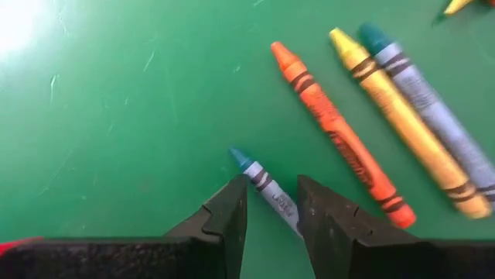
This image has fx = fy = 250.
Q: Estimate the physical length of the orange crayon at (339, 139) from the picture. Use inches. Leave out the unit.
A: 3.7
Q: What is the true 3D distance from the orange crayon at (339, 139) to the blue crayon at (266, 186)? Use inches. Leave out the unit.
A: 1.5
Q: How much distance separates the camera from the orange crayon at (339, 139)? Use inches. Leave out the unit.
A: 4.0
